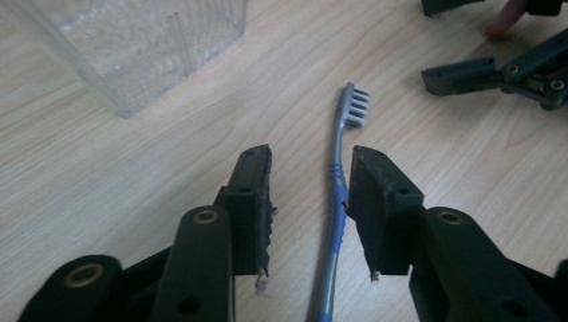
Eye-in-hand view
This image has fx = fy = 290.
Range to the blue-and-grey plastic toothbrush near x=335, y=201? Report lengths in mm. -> roughly 163 millimetres
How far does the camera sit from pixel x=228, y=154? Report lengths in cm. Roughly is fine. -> roughly 17 centimetres
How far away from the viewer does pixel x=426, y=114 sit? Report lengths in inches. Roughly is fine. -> roughly 8 inches
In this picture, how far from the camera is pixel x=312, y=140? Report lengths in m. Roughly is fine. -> roughly 0.18 metres
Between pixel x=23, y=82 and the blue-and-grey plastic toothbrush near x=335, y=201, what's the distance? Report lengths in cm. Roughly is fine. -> roughly 19 centimetres
